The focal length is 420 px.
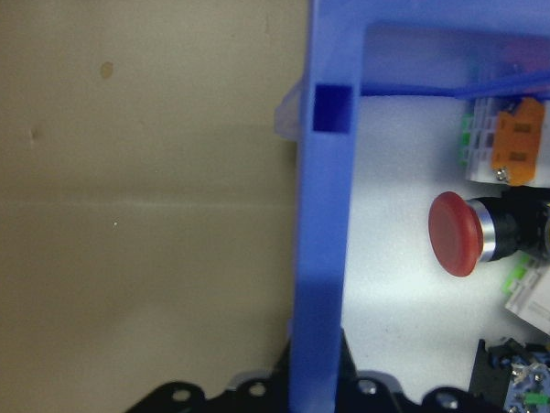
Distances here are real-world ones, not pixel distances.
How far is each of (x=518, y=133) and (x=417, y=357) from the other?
0.482ft

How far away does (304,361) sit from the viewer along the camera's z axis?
106mm

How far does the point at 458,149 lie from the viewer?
0.246 metres

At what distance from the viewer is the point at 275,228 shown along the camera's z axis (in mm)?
271

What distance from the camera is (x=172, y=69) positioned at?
0.840 feet

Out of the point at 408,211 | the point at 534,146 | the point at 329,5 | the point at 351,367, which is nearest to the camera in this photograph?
the point at 329,5

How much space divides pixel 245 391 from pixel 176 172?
0.572ft

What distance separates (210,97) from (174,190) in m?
0.062

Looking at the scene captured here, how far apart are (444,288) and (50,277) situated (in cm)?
24.8

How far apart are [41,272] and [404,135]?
0.241 metres

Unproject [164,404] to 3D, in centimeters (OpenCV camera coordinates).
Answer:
(-2.8, 5.0, 10.8)

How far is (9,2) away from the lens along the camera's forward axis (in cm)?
25.0

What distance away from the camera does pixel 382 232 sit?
0.253 m

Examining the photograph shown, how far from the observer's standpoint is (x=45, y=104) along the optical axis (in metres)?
0.258

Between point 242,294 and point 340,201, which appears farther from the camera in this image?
point 242,294

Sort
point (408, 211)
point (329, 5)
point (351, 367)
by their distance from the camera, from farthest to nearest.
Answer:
point (408, 211) → point (351, 367) → point (329, 5)

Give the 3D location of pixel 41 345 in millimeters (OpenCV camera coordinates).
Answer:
(-153, 91, 280)

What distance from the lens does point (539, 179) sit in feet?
0.697

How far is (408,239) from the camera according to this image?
0.254m

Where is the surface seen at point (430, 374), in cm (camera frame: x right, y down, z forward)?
(9.9, 10.6, 26.7)

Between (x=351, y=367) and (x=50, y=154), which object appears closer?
(x=351, y=367)

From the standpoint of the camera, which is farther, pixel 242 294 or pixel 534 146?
pixel 242 294
